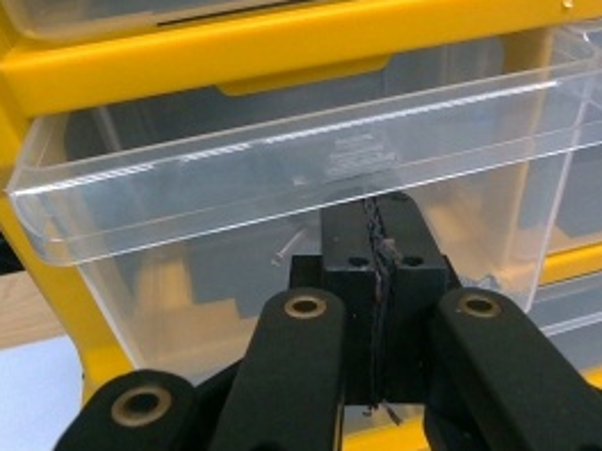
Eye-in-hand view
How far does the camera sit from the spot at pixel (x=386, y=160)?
0.083 metres
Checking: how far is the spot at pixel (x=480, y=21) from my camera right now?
0.108 metres
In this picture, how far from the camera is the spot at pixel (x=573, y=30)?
0.112 metres
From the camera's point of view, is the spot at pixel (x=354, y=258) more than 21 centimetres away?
nope
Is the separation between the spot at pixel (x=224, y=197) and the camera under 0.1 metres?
yep
